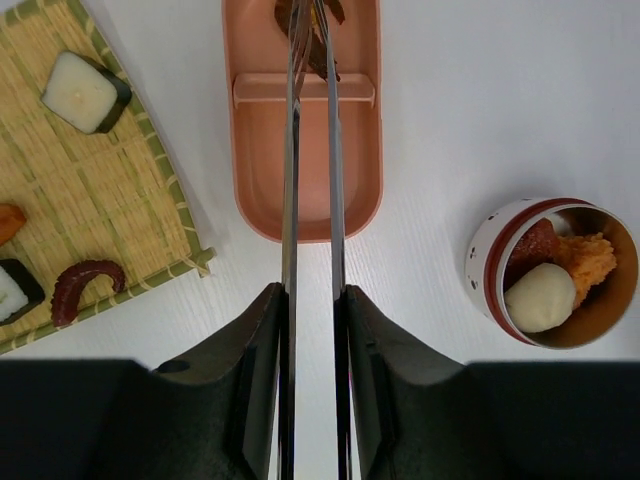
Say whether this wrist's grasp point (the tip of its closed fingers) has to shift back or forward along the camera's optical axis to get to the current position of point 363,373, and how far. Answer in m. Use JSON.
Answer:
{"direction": "back", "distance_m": 0.055}

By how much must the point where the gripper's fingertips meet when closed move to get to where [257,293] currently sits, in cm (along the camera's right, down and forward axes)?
(-5.0, 2.1, 17.0)

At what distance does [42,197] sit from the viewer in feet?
0.947

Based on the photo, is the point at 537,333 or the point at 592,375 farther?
the point at 537,333

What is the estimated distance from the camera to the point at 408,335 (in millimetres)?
95

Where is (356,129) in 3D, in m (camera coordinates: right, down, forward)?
(0.027, -0.088, 0.299)

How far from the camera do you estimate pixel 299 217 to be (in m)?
0.308

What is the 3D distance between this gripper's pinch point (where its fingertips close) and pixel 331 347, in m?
0.196

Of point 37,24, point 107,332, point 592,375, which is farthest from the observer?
point 107,332

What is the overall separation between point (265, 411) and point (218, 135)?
9.55 inches

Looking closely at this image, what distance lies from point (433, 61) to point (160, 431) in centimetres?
32.3

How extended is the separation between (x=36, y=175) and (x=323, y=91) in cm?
22.1

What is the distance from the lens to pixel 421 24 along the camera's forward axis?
0.296 m

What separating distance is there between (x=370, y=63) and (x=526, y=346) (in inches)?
10.91

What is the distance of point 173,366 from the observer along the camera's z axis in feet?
0.231

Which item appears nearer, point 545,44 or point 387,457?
point 387,457

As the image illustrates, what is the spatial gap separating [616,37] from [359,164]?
9.13 inches

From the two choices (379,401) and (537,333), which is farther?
(537,333)

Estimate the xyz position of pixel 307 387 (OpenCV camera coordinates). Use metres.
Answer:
(-0.012, 0.124, 0.336)

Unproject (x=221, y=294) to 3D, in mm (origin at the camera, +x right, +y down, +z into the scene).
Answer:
(-81, 41, 316)

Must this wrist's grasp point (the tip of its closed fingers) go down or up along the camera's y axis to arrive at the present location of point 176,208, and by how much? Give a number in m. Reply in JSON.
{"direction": "up", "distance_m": 0.046}

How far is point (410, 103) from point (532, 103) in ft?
0.333

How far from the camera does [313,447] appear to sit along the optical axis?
0.346 m

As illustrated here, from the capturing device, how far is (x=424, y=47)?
29.9cm

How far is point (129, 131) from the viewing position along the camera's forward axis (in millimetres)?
283

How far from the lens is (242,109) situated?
0.922 ft

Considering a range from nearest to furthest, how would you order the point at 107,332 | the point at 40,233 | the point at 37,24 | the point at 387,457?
the point at 387,457
the point at 37,24
the point at 40,233
the point at 107,332
